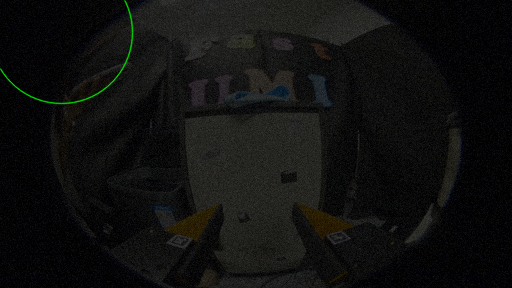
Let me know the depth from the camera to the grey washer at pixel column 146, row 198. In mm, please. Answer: Approximately 315 millimetres
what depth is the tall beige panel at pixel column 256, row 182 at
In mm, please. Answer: Approximately 334 millimetres
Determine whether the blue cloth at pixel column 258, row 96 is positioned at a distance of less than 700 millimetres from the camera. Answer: Yes
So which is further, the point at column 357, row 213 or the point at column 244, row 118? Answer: The point at column 357, row 213
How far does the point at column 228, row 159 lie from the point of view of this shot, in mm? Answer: Approximately 325 millimetres
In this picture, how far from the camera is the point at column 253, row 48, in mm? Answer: Approximately 826 millimetres
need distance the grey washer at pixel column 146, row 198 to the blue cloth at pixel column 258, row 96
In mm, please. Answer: Approximately 482 millimetres
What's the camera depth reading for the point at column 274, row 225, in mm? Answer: Approximately 337 millimetres
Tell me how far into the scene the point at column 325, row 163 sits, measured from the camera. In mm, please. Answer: Approximately 363 millimetres
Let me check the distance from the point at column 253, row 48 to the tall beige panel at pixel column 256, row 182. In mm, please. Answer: Approximately 1047 millimetres
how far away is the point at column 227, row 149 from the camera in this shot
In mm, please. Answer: Approximately 325 millimetres
